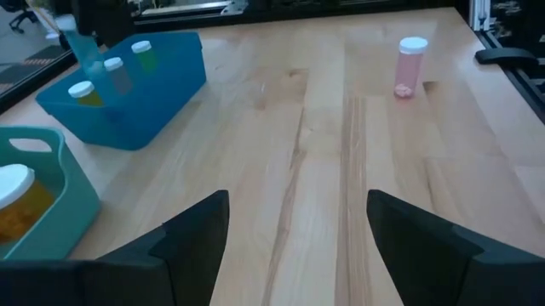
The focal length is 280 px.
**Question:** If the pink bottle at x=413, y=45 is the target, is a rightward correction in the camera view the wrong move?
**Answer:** No.

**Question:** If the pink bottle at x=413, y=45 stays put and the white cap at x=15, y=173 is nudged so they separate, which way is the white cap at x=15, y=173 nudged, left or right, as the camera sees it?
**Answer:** Left.

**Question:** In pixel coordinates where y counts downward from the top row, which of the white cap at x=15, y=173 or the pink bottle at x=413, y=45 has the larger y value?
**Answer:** The white cap.

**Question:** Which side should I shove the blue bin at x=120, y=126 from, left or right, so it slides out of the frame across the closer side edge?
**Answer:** Right.

